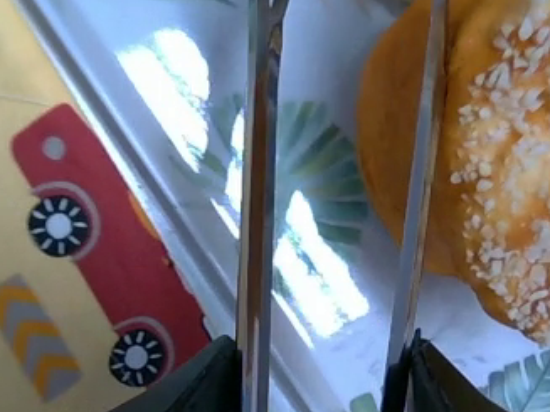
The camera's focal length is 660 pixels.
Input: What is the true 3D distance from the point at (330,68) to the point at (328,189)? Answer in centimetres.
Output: Looks like 4.1cm.
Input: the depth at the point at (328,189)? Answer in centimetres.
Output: Roughly 23.0cm from the viewpoint.
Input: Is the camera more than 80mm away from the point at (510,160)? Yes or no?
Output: Yes.
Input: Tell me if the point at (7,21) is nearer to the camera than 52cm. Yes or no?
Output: Yes.
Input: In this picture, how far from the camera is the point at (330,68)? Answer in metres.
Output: Close to 0.231m.
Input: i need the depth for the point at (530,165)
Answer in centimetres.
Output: The depth is 14.7cm.
